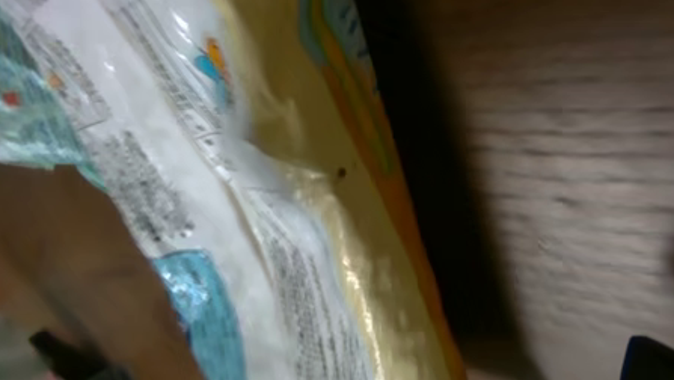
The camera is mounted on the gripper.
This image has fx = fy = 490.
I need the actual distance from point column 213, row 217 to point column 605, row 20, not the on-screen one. 0.111 meters
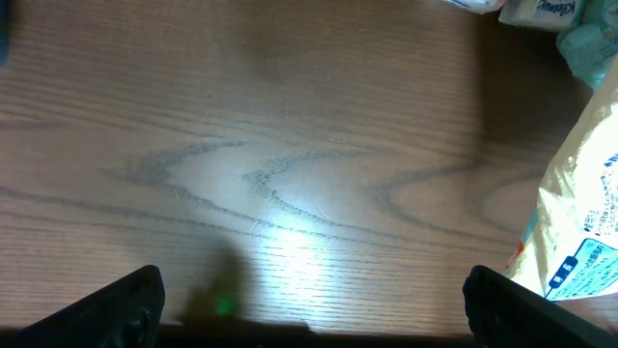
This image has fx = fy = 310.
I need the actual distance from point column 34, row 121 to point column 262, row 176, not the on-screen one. 0.178 meters
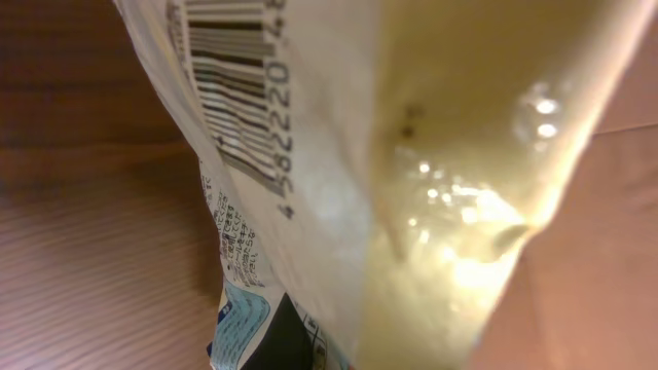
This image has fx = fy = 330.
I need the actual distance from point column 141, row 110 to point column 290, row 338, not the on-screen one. 0.181 meters
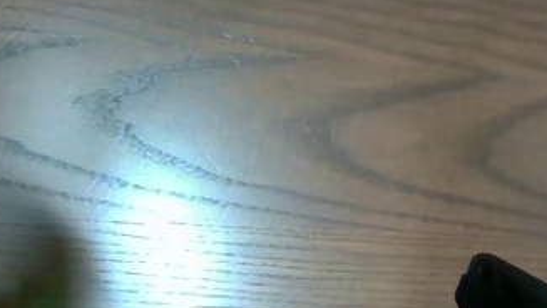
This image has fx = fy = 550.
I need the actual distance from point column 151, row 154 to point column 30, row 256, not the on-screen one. 0.086 meters
